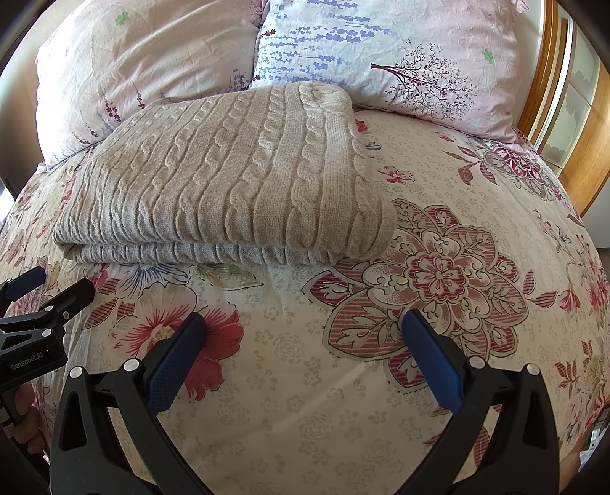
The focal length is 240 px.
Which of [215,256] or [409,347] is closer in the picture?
[409,347]

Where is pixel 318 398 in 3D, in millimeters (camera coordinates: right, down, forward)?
(6, 67, 89)

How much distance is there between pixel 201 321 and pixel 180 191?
0.07 metres

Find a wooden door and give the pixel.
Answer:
(583, 152)

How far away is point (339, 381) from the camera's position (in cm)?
9.4

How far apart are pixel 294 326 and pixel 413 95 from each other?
0.28 metres

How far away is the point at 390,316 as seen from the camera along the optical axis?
4.39 inches

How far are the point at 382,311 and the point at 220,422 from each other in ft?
0.32

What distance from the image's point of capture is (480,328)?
0.342 ft

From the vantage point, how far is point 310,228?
0.11m

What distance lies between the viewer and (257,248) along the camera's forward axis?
0.12 meters

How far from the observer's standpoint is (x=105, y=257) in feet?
0.40

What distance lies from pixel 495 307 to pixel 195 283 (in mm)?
185

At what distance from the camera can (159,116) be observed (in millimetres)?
162

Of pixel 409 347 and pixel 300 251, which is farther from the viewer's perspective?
pixel 300 251

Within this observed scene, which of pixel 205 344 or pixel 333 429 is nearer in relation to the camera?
pixel 333 429

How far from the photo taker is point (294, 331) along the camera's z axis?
108 millimetres

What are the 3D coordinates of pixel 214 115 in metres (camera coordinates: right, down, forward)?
(-0.068, -0.101, 0.149)
